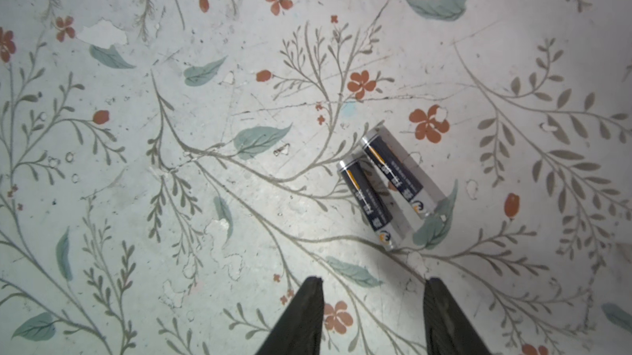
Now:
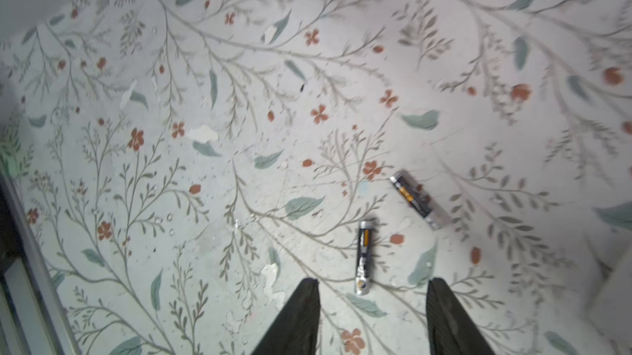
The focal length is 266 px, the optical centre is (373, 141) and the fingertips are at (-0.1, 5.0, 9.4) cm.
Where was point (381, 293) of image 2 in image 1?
[375, 256]
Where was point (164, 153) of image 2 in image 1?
[48, 65]
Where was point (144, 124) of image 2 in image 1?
[12, 21]
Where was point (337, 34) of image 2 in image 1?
out of view
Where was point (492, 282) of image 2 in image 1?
[534, 241]
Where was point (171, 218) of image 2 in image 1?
[72, 158]
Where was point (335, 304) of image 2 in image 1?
[311, 270]
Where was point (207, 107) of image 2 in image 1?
out of view
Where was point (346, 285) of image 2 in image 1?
[325, 247]
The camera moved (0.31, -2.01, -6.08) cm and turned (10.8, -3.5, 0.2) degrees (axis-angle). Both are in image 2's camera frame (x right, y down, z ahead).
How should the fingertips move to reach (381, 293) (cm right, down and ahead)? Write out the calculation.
Match in image 1: (375, 256)
Lens distortion: small, but non-square pixels can throw off triangulation
Depth by eye ≈ 17.3 cm
Right of the camera ≈ 0.6 cm
Down from the camera ≈ 9.2 cm
Offset = (right, down, depth) − fingertips = (0.6, 9.2, 17.3) − (-0.1, 5.0, 9.4) = (0.7, 4.2, 7.9) cm
Is that point where the fingertips would close? no
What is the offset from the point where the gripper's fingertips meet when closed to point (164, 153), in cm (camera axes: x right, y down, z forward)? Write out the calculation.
Match in image 1: (48, 65)
Lens distortion: small
Without the rotation = (48, 65) rotated by (-10.8, 3.5, -0.2) degrees = (95, 121)
Parallax in x = 95 − 164 = -69 px
Pixels from centre = 95 − 373 = -278 px
Depth = (focal length × move right − pixels from centre × move ahead) ÷ parallax = (266 × 0.31 − (-278) × (-6.08)) ÷ (-69) = (82.46 − 1690.24) ÷ (-69) = -1607.78 ÷ (-69) = 23.3 cm
Right of the camera = (x − centre x) × depth ÷ focal length = (164 − 373) × 23.3 ÷ 266 = -18.3 cm
Down from the camera = (y − centre y) × depth ÷ focal length = (153 − 141) × 23.3 ÷ 266 = 1.1 cm
Offset = (right, down, depth) − fingertips = (-18.3, 1.1, 23.3) − (-0.1, 5.0, 9.4) = (-18.2, -3.9, 13.9) cm
Is that point where the fingertips would close? no
